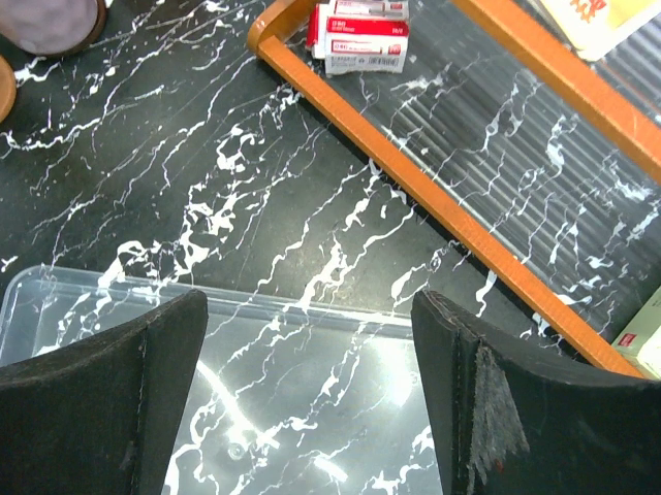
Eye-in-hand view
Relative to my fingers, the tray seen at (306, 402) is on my left.
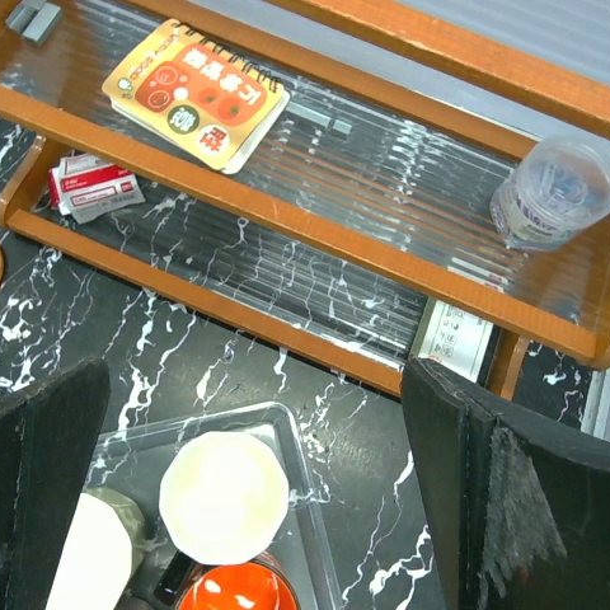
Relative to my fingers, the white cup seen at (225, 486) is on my left.
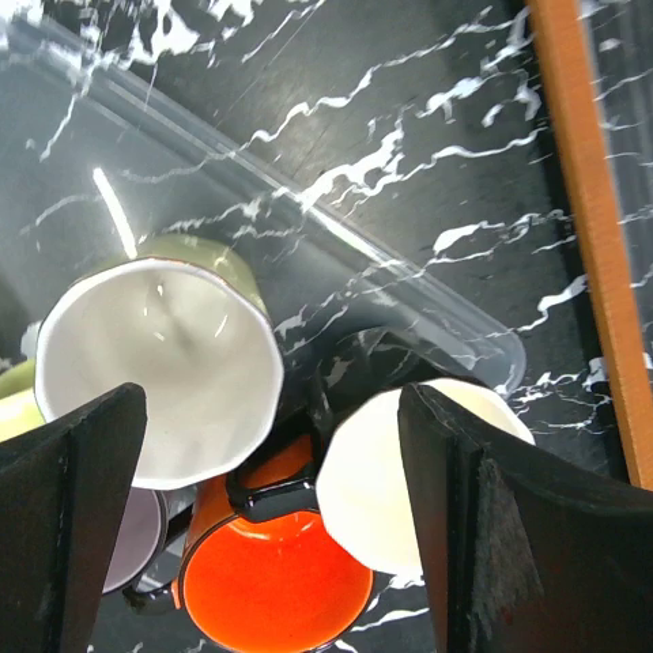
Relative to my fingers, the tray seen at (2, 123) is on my left.
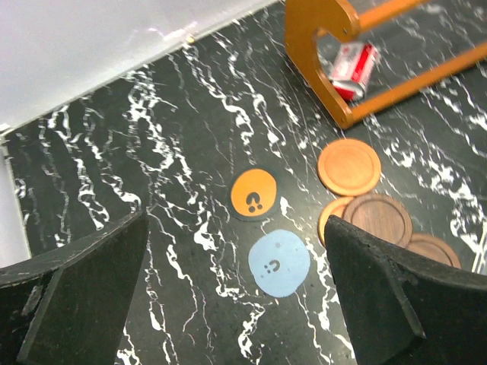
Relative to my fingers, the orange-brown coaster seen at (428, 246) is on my right.
